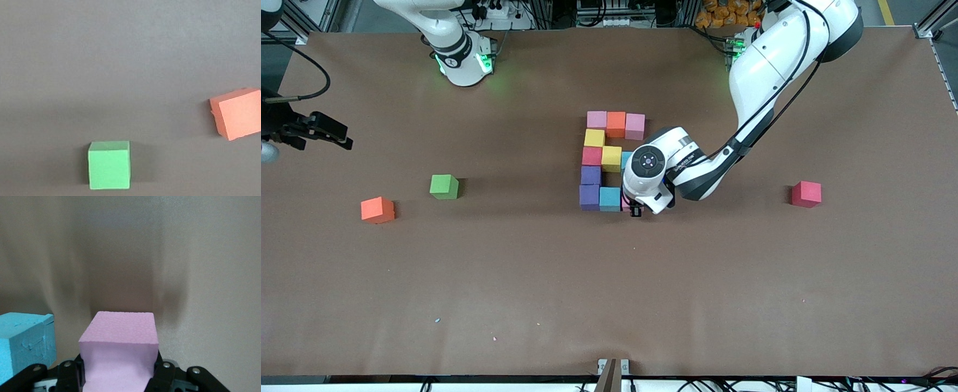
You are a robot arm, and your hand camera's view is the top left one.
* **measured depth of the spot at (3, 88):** 57.9 centimeters
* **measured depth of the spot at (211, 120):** 58.6 centimeters
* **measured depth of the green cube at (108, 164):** 53.5 centimeters
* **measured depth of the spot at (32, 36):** 57.1 centimeters
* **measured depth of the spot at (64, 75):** 57.8 centimeters
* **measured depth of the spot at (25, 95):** 58.0 centimeters
